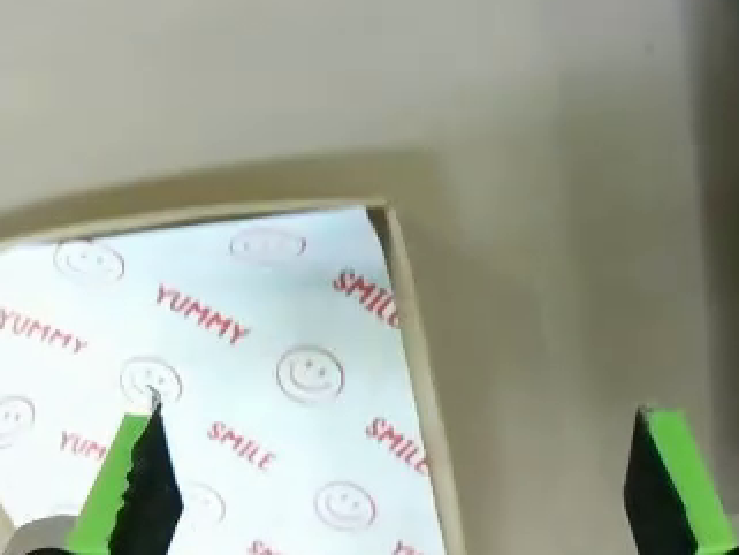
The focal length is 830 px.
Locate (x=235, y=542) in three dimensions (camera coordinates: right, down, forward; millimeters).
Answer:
(-41, 82, 247)

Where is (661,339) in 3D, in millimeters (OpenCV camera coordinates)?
(73, 16, 200)

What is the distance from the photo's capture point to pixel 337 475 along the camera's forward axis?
23.1 centimetres

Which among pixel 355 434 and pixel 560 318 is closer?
pixel 560 318

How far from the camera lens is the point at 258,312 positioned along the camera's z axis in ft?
0.697

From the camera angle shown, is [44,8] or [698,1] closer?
[698,1]

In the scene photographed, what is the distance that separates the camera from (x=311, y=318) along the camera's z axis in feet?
0.701

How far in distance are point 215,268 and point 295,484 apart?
7.2 centimetres

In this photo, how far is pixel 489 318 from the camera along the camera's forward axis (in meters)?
0.205

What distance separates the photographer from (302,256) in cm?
19.8

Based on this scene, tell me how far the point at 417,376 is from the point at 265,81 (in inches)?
3.29

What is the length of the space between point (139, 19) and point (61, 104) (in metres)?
0.032

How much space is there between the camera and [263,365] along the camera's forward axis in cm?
22.0

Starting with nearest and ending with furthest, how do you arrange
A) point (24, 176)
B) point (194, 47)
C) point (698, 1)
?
point (698, 1), point (194, 47), point (24, 176)

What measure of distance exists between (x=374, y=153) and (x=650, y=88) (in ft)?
0.215

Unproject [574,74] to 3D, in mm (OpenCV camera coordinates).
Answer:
(46, -45, 179)

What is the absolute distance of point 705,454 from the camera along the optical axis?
19.6cm

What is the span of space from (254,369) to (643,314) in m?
0.102

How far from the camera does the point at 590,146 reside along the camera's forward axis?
0.184 m

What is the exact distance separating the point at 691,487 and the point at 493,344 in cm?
9.5

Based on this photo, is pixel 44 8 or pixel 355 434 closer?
pixel 44 8

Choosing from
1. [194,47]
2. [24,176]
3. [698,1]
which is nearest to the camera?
[698,1]

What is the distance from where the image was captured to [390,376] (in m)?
0.216
